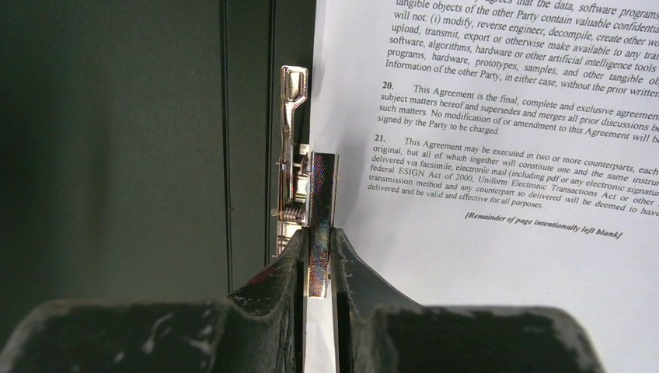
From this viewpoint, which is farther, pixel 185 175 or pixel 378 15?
pixel 185 175

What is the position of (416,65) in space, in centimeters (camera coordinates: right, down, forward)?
(3.5, -5.0, 13.7)

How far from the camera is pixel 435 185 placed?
153 mm

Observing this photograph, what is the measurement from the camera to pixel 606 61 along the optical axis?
0.13 m

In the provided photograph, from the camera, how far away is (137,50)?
0.14 meters

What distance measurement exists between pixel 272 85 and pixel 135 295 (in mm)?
145

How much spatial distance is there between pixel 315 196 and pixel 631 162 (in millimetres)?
136

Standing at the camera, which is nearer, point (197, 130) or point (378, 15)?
point (378, 15)

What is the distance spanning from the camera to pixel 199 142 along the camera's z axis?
157 millimetres

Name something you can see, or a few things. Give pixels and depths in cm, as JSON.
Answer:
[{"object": "files", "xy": [497, 155], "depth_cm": 14.7}, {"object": "metal spine clip", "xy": [292, 155], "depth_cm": 15.2}]

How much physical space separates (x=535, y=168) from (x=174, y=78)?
165mm

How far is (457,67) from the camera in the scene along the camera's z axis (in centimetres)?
13.6

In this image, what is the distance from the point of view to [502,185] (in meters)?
0.15

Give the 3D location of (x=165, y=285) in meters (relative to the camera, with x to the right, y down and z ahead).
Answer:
(-0.092, 0.054, 0.187)

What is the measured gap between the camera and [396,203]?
0.16 metres

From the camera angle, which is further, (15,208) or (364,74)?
(15,208)

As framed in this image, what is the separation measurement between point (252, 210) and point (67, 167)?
9.6 centimetres

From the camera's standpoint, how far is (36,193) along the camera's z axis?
0.17 metres
